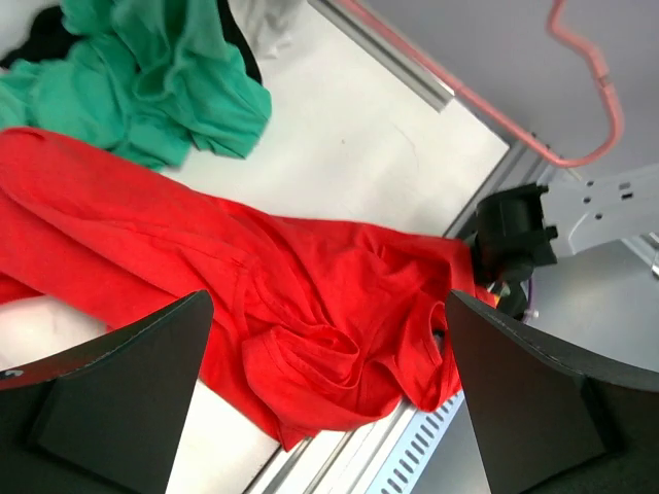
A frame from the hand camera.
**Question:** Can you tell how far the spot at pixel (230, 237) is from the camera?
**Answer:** 397 mm

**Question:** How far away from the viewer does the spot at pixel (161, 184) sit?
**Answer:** 399 mm

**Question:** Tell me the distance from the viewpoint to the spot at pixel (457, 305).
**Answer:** 139 mm

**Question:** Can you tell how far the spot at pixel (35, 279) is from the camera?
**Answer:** 346 mm

